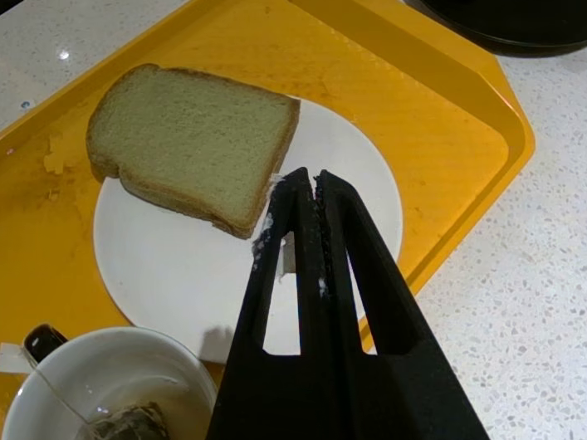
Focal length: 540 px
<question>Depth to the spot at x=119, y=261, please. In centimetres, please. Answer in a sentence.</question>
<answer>The camera sees the spot at x=119, y=261 at a depth of 34.3 centimetres.</answer>
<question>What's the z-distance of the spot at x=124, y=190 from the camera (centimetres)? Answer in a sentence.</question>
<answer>Along the camera's viewing axis, the spot at x=124, y=190 is 36.2 centimetres out.</answer>
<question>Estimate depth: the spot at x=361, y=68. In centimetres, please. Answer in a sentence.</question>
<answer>The distance between the camera and the spot at x=361, y=68 comes out to 45.1 centimetres.</answer>
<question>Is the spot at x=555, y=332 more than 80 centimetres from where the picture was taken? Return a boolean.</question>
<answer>false</answer>
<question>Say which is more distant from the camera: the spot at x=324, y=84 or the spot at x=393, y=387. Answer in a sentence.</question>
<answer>Checking the spot at x=324, y=84 against the spot at x=393, y=387, the farther from the camera turns out to be the spot at x=324, y=84.</answer>
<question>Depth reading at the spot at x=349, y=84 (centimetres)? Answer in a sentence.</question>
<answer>The distance between the camera and the spot at x=349, y=84 comes out to 44.3 centimetres.</answer>
